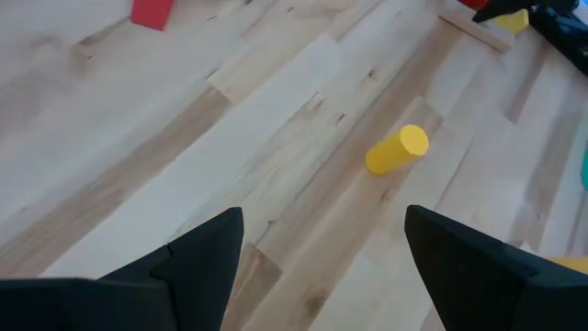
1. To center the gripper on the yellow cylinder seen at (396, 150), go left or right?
Confirmed: right.
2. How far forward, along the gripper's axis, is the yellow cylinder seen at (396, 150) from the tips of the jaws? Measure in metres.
Around 0.16 m to go.
